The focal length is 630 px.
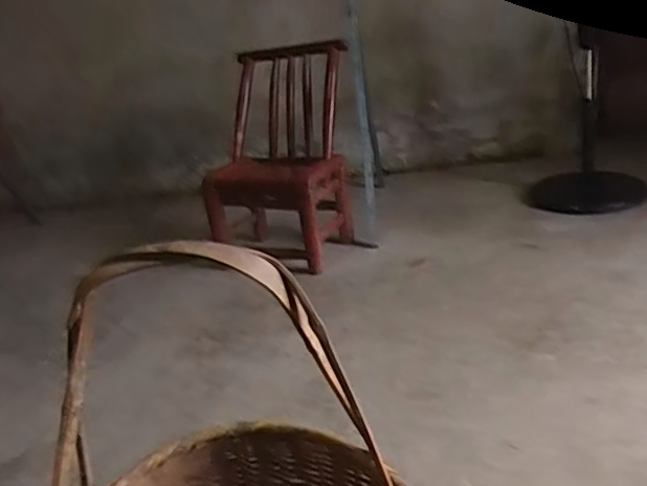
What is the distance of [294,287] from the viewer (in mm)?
498

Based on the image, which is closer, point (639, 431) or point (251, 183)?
point (639, 431)

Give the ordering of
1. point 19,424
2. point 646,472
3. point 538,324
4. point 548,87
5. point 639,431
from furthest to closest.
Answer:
point 548,87, point 538,324, point 19,424, point 639,431, point 646,472

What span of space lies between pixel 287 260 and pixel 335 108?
19.52 inches

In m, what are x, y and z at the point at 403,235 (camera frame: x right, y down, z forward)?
(0.243, -0.024, 1.909)

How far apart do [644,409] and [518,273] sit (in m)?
0.55

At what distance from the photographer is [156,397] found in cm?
126.8

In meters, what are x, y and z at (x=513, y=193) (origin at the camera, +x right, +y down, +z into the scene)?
(0.630, -0.165, 2.089)

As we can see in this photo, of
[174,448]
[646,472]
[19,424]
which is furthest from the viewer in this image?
[19,424]

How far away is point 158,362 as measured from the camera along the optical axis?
1.27m

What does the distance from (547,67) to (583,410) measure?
155.6 centimetres

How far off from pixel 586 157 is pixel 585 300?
2.573 ft

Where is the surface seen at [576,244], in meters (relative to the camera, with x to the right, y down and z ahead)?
(0.707, 0.004, 1.761)

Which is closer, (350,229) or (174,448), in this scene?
(174,448)

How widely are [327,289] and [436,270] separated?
0.30 m

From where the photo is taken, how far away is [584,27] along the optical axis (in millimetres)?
2028

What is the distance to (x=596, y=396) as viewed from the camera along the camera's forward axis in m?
1.18

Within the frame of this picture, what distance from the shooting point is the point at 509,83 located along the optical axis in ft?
7.69

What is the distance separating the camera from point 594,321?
1376mm

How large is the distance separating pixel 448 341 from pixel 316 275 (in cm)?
52.2

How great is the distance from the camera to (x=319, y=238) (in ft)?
5.59

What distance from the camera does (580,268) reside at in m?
1.63
